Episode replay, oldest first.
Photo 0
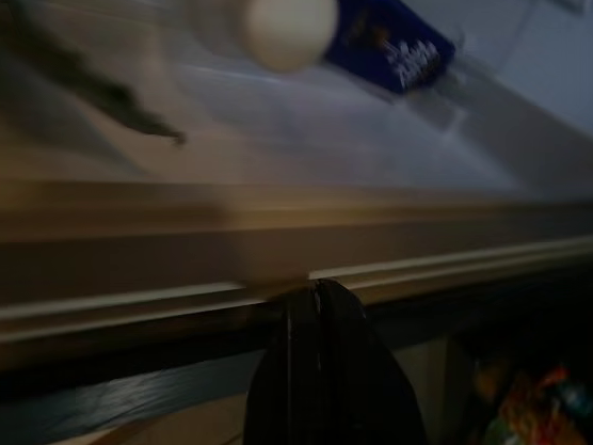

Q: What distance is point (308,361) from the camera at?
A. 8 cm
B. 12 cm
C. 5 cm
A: A
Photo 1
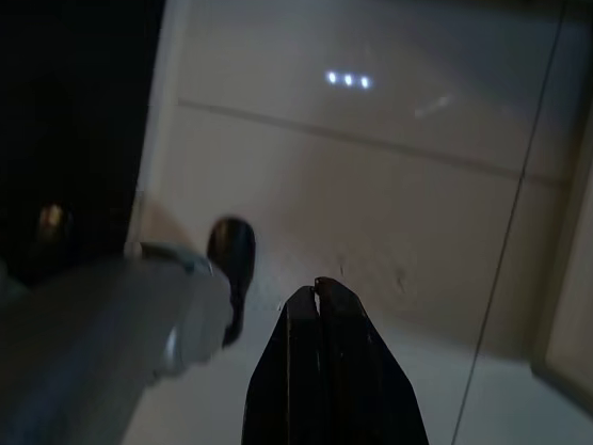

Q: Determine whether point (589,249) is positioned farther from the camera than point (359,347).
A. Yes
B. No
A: A
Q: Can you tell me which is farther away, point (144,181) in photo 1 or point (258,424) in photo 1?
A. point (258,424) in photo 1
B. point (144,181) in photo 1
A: B
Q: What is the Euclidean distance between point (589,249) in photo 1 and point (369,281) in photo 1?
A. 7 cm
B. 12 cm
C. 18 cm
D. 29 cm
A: D
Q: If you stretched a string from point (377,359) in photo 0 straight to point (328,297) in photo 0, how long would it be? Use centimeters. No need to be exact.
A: 2 cm
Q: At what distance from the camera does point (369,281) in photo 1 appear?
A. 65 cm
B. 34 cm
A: A
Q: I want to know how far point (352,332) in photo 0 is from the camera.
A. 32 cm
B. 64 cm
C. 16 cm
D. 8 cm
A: D
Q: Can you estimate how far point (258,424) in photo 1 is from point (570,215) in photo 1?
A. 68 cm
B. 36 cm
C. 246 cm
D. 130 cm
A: A
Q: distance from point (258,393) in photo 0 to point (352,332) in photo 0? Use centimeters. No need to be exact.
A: 2 cm
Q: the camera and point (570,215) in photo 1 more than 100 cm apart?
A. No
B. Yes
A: A
